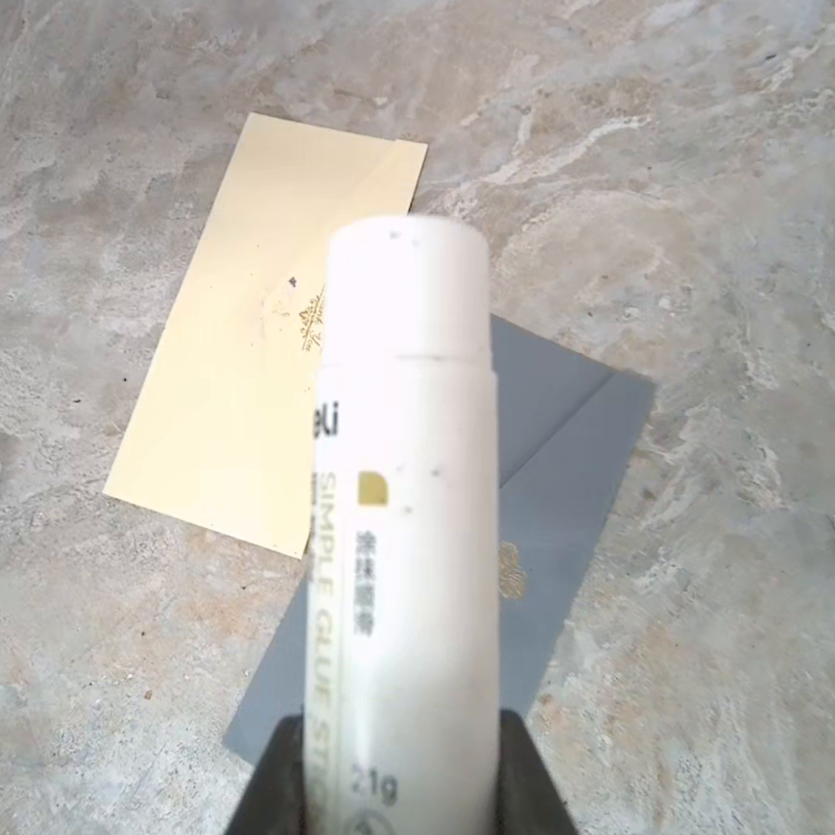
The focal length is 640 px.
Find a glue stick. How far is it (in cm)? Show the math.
Position in the image: (406, 522)
Opposite edges: (311, 564), (498, 567)
Span in the image = √((498 − 311)² + (567 − 564)²) = 187 px
True span ≈ 2.3 cm
Depth = focal length × true span ÷ span in the image = 640 × 2.3 ÷ 187 = 7.9 cm
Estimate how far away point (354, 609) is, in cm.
7.5
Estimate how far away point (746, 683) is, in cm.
26.1
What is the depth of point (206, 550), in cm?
31.1
